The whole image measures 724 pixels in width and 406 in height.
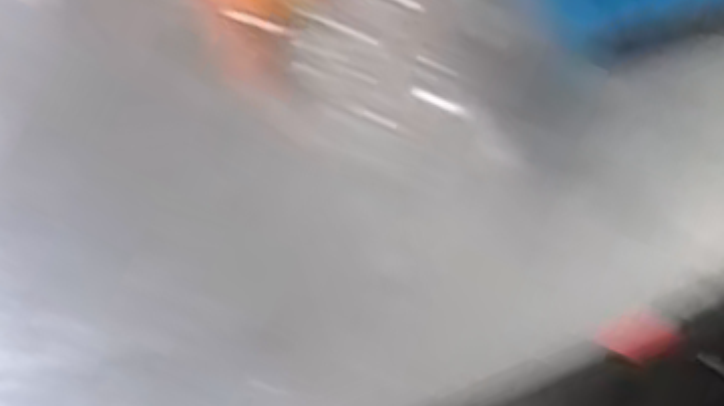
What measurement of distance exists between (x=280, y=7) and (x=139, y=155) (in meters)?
0.110

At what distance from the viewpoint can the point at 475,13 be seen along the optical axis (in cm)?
74.0

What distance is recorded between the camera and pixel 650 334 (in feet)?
1.816

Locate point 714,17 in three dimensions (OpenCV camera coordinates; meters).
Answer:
(0.194, -0.102, 0.748)

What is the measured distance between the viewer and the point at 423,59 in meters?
0.732

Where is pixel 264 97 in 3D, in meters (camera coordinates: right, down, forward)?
(-0.050, -0.055, 0.738)

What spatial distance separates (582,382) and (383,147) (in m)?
0.197

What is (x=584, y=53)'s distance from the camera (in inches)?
29.35

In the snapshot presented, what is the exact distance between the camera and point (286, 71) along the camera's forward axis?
0.743m

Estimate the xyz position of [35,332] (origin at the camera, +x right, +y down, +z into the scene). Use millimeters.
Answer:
(-151, 60, 675)

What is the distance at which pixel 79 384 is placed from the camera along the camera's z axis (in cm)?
65.4

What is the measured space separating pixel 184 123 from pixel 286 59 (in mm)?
63

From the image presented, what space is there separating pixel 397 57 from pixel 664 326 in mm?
242

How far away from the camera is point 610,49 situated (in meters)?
0.743

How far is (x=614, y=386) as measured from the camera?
575 mm

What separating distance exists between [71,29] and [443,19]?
7.79 inches

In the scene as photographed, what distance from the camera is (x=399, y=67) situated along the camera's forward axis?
73.0cm

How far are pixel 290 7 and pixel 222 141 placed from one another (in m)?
0.086
